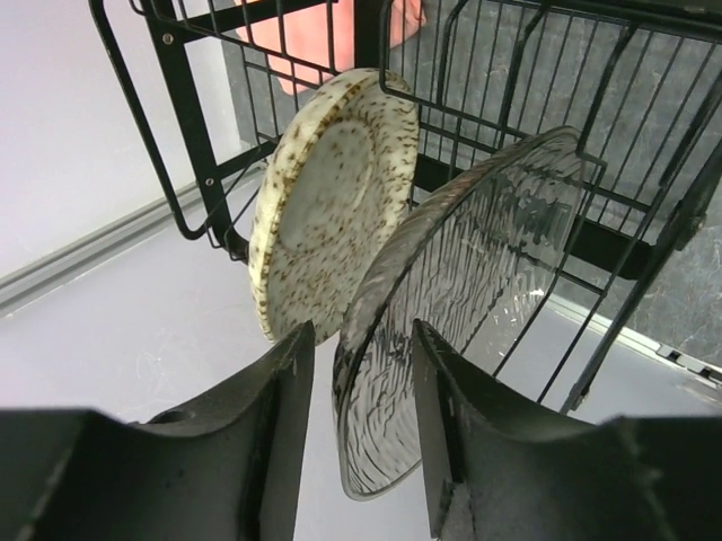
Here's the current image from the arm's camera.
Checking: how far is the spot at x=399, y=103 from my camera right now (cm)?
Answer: 18.0 cm
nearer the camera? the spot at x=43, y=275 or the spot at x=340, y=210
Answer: the spot at x=340, y=210
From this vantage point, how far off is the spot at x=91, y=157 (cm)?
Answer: 54.8 cm
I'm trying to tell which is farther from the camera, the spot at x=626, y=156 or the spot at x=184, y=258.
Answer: the spot at x=184, y=258
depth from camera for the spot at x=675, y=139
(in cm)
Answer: 31.7 cm
